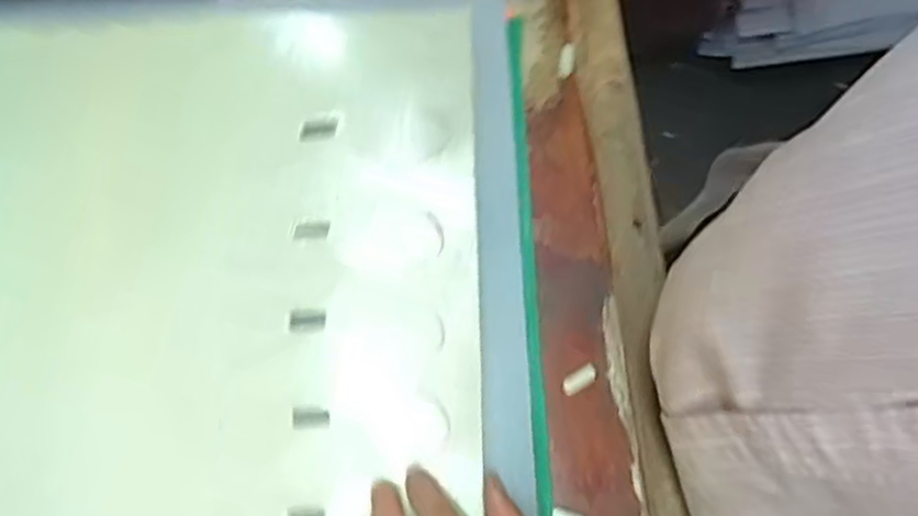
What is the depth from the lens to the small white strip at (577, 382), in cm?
50.3
